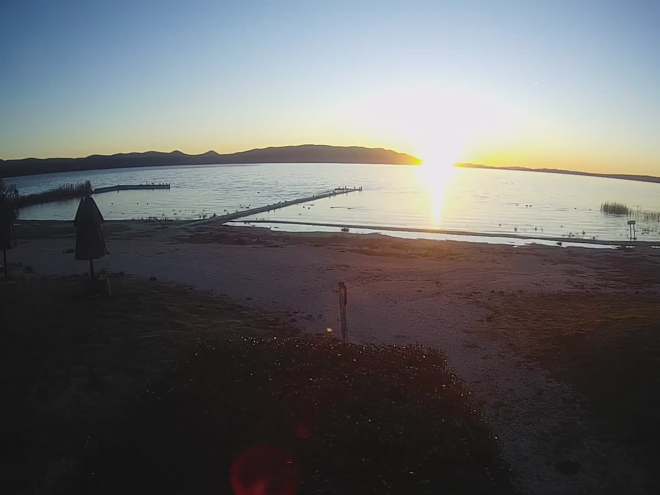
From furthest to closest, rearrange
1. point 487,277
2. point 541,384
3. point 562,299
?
1. point 487,277
2. point 562,299
3. point 541,384

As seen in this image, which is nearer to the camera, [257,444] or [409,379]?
[257,444]

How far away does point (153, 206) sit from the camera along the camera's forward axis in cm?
7166

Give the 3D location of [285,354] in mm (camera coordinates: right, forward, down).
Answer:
(-831, 9241, 2044)

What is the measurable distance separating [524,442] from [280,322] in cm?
833

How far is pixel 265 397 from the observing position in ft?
24.5

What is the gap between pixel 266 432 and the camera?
6687 millimetres

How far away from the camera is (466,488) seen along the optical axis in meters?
5.81

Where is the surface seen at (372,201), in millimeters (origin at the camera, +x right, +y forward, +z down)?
(6999, 78218, -7498)

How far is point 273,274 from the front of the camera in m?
21.9

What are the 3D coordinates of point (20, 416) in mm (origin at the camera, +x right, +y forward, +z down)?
(-5159, 8390, 2831)

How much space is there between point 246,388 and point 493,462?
3875 millimetres

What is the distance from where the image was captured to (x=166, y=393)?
792cm

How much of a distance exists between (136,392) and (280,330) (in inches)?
200

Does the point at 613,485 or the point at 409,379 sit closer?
the point at 613,485

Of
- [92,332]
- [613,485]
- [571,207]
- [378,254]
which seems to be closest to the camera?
[613,485]

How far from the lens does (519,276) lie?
2187 centimetres

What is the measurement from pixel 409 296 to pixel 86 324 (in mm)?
10451

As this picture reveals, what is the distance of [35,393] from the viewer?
30.3ft

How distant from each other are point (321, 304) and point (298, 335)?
3771mm

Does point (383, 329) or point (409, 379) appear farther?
point (383, 329)

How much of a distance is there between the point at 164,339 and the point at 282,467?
7035 mm

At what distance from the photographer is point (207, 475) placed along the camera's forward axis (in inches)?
239
